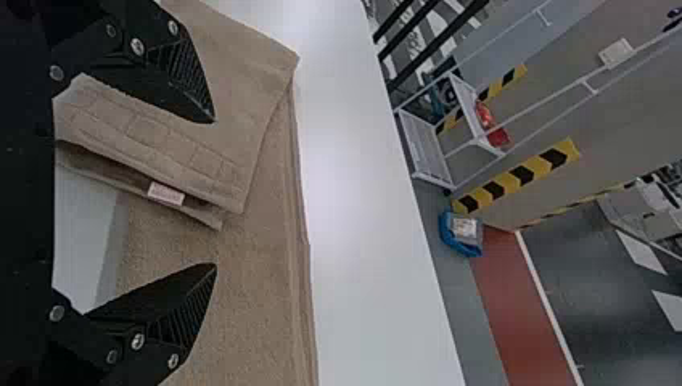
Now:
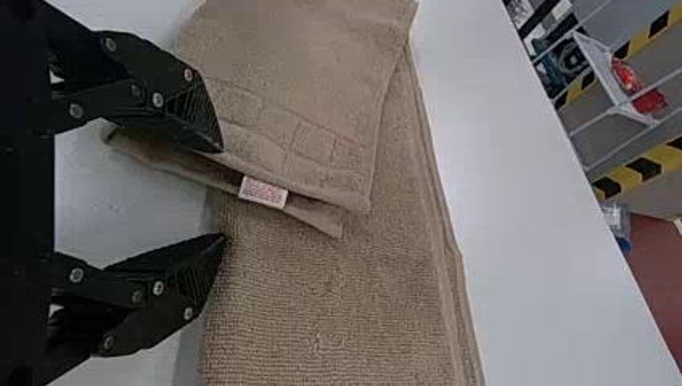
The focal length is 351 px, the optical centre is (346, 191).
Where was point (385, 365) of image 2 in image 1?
[244, 314]
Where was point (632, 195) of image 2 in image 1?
[486, 211]
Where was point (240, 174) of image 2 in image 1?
[149, 179]
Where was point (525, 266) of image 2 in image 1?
[355, 255]
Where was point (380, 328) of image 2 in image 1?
[243, 291]
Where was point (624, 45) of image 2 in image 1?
[486, 90]
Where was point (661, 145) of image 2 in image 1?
[505, 172]
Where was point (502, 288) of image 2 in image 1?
[336, 269]
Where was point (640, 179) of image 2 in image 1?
[491, 198]
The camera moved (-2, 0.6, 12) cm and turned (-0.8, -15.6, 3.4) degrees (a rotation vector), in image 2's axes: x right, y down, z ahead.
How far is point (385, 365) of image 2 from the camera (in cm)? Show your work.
In image 1: (244, 314)
Lens distortion: small
Corrected for the turn = (244, 314) rotated by (0.8, 15.6, -3.4) degrees = (349, 307)
Shift in y = 307 − 365 = -58 px
Pixels from centre = 307 − 191 = 116 px
Depth = (focal length × move down − pixels from centre × move ahead) / shift = (351 × 0.6 − 116 × 12) / (-58) = (210.6 − 1392) / (-58) = -1181.4 / (-58) = 20.4 cm
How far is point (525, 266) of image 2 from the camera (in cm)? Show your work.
In image 1: (355, 255)
Lens distortion: small
Corrected for the turn = (355, 255) rotated by (0.8, 15.6, -3.4) degrees = (457, 249)
Shift in x = 457 − 525 = -68 px
Pixels from centre = 457 − 346 = 111 px
Depth = (focal length × move right − pixels from centre × move ahead) / shift = (351 × (-2) − 111 × 12) / (-68) = (-702 − 1332) / (-68) = -2034 / (-68) = 29.9 cm
